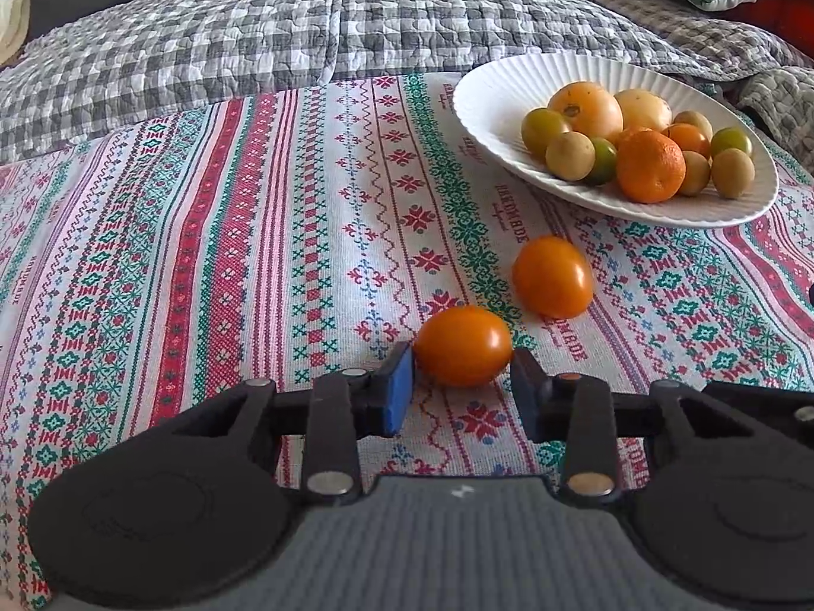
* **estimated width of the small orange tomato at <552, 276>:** 35mm
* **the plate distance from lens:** 282mm
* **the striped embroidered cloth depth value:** 211mm
